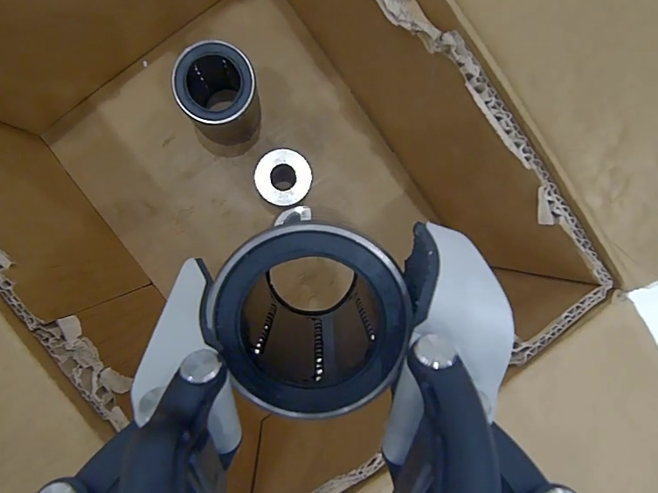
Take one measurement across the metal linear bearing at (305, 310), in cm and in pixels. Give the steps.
Real span: about 4.9 cm
Edges: (258, 235), (366, 404)
Span in pixels = sqrt((366 - 258)^2 + (404 - 235)^2) = 201 px
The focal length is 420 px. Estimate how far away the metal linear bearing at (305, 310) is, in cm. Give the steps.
Depth = focal length * real span / span in pixels = 420 * 4.9 / 201 = 10.2 cm
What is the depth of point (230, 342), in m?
0.104
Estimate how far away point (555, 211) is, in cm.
19.4
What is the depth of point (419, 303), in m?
0.099
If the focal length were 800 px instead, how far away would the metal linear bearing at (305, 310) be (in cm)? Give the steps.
Depth = focal length * real span / span in pixels = 800 * 4.9 / 201 = 19.5 cm
